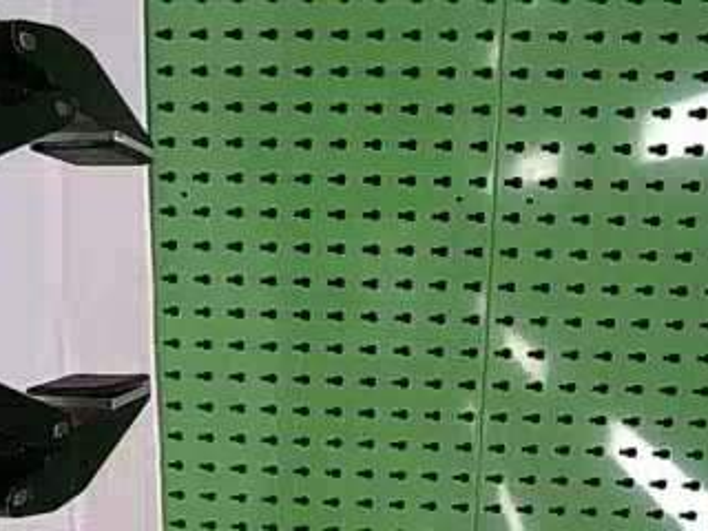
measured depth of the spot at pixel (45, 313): 47.7 cm
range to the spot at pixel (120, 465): 65.5 cm
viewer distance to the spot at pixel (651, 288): 64.8 cm
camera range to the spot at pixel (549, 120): 60.2 cm
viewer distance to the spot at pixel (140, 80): 65.8 cm
